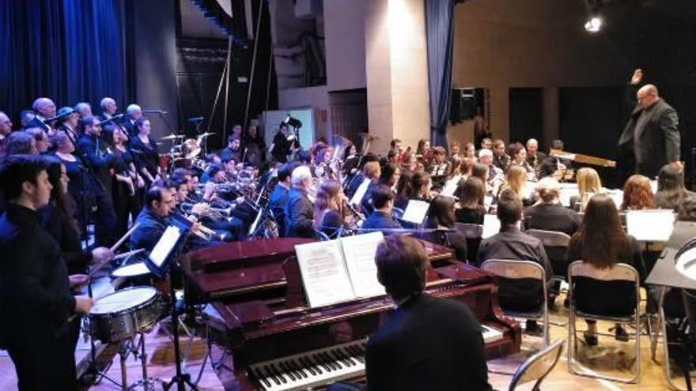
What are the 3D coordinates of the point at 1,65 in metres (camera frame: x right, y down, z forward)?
(-3.85, -1.44, 6.93)

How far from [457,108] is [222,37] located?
246 inches

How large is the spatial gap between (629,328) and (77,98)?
720 centimetres

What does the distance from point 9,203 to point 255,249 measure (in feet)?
4.41

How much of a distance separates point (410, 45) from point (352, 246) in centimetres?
899

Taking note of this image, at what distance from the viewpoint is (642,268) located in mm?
4441

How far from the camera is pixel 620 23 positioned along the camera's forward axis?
39.5 feet

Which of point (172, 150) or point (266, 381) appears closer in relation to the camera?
point (266, 381)

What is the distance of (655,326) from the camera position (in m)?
4.95

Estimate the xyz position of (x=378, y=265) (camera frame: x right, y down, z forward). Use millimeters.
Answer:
(115, 265, 2346)

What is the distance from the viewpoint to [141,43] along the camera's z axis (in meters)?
11.2

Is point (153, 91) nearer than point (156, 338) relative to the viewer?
No

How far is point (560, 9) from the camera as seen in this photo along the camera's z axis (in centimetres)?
1350

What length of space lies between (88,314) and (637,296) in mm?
3379

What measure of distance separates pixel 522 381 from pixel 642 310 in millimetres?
3455

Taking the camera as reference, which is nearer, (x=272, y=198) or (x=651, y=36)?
(x=272, y=198)

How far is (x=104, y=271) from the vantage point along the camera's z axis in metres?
6.05

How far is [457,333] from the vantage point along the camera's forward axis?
2.18 meters

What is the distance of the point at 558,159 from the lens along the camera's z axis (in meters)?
9.16

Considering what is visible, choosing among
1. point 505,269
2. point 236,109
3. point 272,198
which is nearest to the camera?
point 505,269

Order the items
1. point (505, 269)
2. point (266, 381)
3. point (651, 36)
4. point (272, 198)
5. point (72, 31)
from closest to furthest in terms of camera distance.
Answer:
point (266, 381) → point (505, 269) → point (272, 198) → point (72, 31) → point (651, 36)

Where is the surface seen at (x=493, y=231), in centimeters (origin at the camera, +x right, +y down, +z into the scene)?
(120, 29, 514)

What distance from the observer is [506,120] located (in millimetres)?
12969
